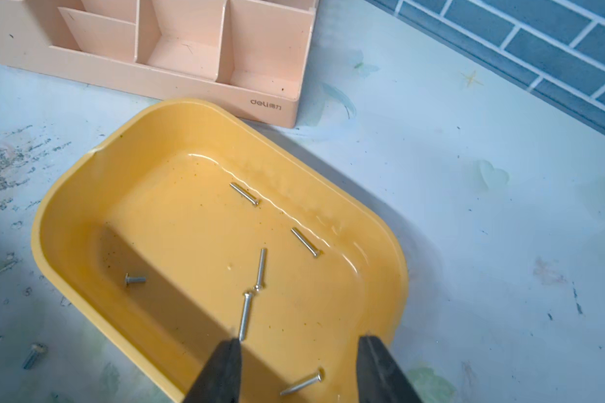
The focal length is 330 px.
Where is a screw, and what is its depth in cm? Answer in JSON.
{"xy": [320, 375], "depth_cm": 25.4}
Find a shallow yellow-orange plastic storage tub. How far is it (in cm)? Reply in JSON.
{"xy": [144, 210], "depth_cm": 30.2}
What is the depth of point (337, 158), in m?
0.360
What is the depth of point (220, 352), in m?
0.087
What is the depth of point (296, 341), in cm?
26.4
